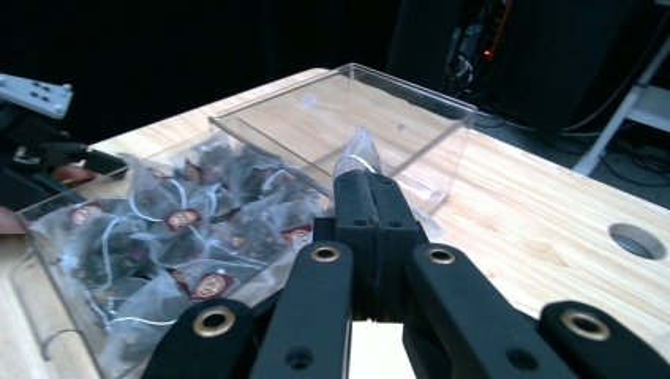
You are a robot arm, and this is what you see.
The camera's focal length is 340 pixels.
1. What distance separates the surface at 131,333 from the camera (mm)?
168 millimetres
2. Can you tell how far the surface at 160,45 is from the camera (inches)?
40.0 inches
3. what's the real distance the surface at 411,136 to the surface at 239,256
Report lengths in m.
0.253 metres
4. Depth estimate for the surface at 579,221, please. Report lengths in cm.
37.2 centimetres
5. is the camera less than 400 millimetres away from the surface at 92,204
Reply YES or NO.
YES
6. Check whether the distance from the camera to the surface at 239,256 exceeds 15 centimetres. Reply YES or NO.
YES
